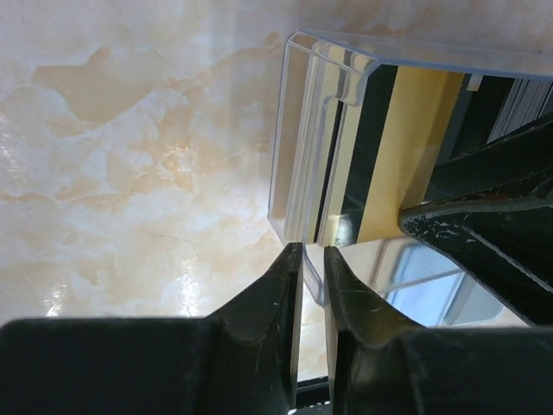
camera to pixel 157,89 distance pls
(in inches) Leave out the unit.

6.7

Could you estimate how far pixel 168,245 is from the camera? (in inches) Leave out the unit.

8.5

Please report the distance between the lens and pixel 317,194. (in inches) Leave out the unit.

6.3

